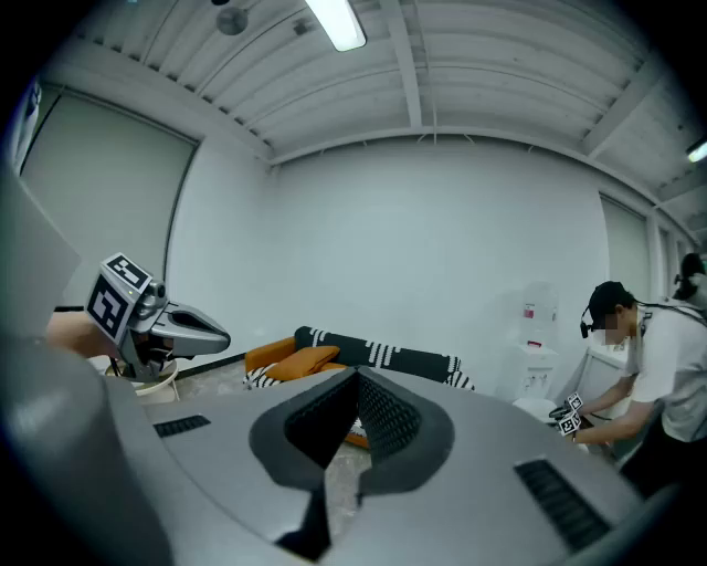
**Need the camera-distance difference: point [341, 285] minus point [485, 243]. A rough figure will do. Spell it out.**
Forty-five centimetres.

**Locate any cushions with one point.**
[299, 363]

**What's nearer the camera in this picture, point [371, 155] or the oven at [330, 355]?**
Oven not visible.

